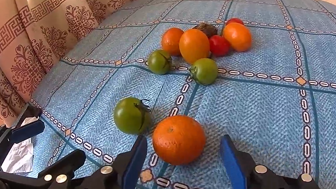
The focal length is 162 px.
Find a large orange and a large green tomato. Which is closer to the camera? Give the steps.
Large orange: at (179, 140), depth: about 10.5 cm
Large green tomato: at (131, 115), depth: about 13.3 cm
Compare the depths: 10.5 < 13.3
Closer to the camera: large orange
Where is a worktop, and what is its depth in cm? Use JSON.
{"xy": [263, 109], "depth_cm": 13.4}
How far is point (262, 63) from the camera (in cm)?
17.1
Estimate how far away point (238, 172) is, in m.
0.075
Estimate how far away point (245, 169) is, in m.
0.075
